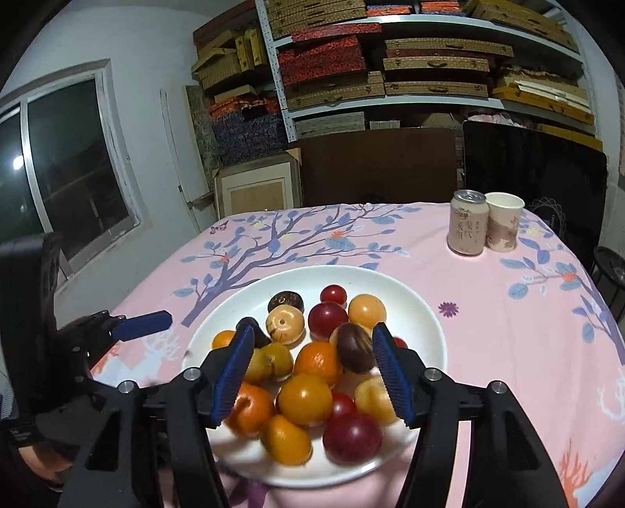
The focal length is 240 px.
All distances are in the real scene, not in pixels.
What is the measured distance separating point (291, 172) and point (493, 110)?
45.85 inches

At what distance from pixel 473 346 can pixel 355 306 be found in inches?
5.31

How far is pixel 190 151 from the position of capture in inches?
51.23

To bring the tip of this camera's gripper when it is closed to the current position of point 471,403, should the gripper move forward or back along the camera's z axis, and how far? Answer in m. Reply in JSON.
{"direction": "back", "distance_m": 0.067}

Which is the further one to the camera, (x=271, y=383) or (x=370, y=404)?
(x=271, y=383)

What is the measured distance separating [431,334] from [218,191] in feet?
5.163

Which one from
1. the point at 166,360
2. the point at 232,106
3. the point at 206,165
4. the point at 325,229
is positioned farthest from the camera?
the point at 206,165

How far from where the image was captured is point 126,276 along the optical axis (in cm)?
103.3

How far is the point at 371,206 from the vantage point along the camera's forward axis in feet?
1.732

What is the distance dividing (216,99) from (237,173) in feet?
2.022

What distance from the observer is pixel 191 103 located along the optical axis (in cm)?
118.6

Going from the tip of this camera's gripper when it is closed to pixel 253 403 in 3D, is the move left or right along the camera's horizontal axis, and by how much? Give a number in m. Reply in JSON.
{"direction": "left", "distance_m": 0.047}

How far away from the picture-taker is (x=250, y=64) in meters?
1.059

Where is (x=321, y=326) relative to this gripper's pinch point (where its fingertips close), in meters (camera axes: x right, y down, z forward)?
(0.006, 0.022, 0.098)

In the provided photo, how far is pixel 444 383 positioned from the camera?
0.068 metres

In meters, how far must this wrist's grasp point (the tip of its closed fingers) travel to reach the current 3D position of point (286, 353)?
0.092

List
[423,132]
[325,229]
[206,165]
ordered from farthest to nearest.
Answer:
1. [206,165]
2. [423,132]
3. [325,229]

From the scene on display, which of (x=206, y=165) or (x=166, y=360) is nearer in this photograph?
(x=166, y=360)

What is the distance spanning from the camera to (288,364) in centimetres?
20.1

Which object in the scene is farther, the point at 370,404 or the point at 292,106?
the point at 292,106

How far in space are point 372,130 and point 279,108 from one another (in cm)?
62.1

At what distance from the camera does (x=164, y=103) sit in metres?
1.021

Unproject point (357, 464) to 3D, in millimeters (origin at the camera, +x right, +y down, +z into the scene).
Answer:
(28, 127, 113)

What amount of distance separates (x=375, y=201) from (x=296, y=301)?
3.456 ft

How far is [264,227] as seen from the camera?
1.810 ft

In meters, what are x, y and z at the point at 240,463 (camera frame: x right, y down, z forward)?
(-0.055, 0.146, 0.127)

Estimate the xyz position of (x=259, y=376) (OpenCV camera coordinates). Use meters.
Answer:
(-0.046, 0.092, 0.182)
